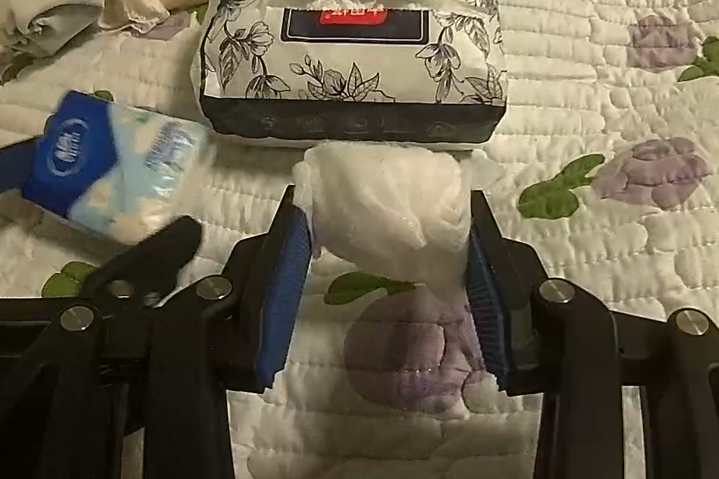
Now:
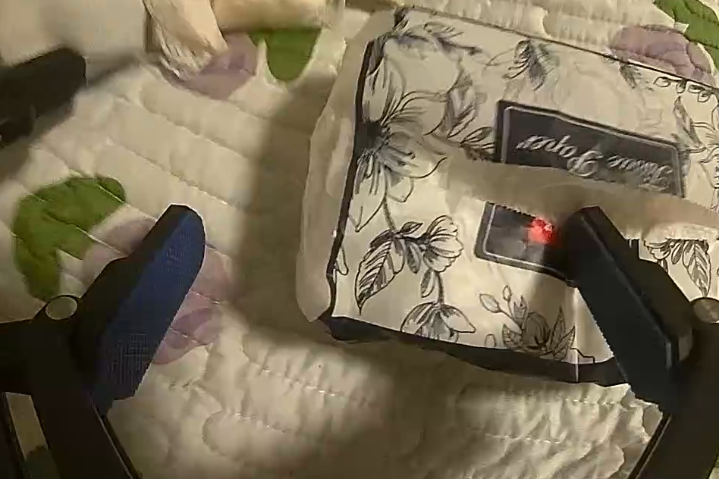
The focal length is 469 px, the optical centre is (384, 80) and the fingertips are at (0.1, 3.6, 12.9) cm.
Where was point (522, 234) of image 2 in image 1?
[310, 22]
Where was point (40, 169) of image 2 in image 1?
[60, 94]
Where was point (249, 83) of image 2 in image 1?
[183, 30]
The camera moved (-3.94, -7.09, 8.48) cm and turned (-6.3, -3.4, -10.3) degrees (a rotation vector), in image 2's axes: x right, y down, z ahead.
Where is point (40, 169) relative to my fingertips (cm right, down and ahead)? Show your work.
Same point in image 1: (60, 94)
Lens distortion: too large to triangulate
Depth ≈ 11.9 cm
Right of the camera ≈ -11.1 cm
Down from the camera ≈ 2.9 cm
From the fingertips = (right, down, depth) - fingertips = (-11.1, 2.9, 11.9) - (0.1, 3.6, 12.9) = (-11.2, -0.7, -1.0) cm
Between the fingers? no
